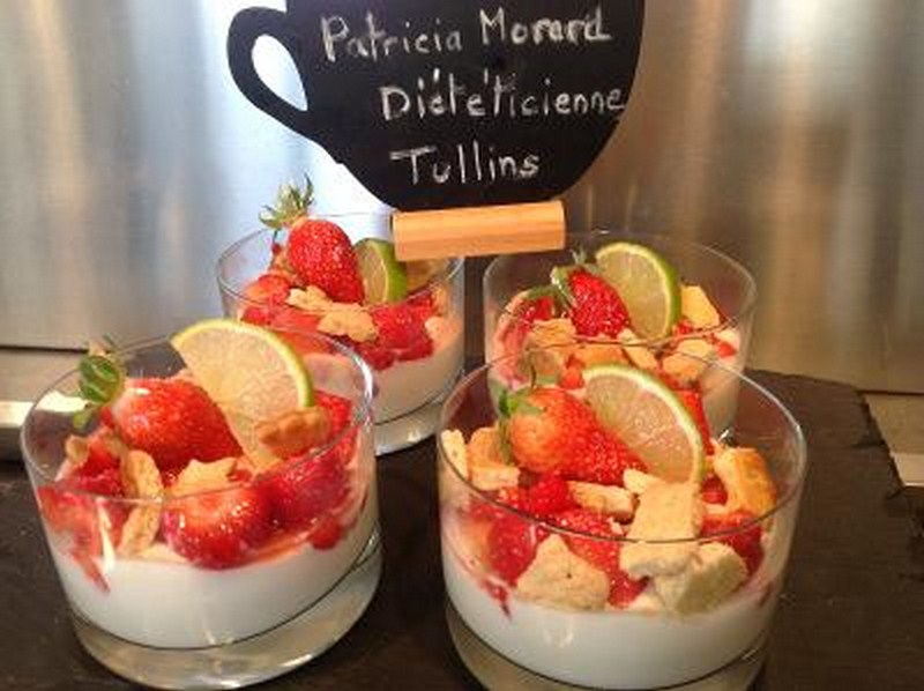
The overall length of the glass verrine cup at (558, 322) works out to 8 cm.
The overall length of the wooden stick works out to 5 cm.
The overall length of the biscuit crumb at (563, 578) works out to 2 cm.
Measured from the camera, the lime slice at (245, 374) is 47 cm away.
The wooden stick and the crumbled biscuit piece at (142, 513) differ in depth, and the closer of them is the crumbled biscuit piece.
